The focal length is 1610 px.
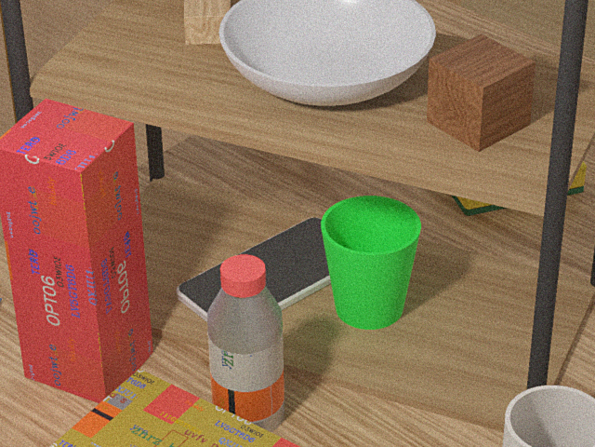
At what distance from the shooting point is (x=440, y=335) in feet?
3.98

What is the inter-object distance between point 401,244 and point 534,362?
18.2cm

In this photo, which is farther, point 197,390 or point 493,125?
point 197,390

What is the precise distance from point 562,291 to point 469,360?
0.373ft

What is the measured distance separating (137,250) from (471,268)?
0.943 ft

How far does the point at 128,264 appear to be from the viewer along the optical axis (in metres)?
1.14

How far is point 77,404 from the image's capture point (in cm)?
116.7

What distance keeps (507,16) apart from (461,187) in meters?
1.86

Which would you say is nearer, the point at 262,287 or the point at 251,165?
the point at 262,287

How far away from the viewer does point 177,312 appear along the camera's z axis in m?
1.24

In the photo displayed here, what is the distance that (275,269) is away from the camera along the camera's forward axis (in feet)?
4.16

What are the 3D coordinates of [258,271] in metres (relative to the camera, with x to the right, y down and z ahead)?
(-0.026, 0.032, 1.075)

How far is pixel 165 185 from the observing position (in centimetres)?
137.6

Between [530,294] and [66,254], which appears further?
[530,294]

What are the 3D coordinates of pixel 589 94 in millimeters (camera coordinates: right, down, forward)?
(204, -90, 1122)

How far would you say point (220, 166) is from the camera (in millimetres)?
1411

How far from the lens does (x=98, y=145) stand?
106.5cm
